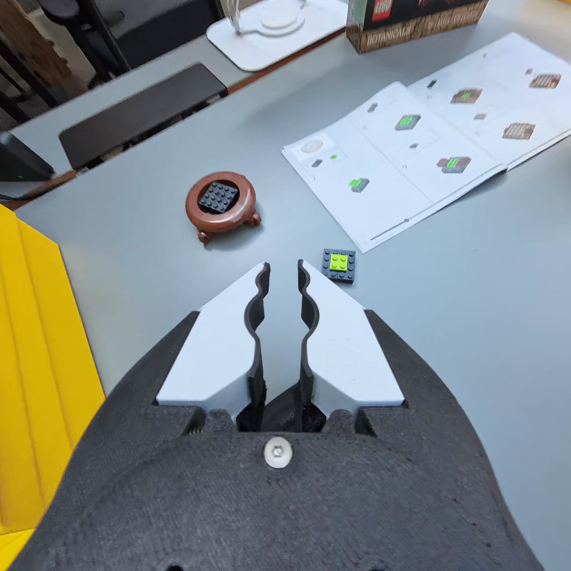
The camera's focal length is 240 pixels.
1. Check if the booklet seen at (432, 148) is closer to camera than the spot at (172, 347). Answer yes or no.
no
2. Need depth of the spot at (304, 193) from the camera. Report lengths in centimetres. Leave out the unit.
28.3
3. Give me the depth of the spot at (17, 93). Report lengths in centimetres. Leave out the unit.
179.5
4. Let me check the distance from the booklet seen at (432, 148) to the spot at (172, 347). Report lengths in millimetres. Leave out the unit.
341
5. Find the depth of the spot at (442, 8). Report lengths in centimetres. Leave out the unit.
34.0
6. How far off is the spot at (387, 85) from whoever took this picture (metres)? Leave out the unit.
0.336
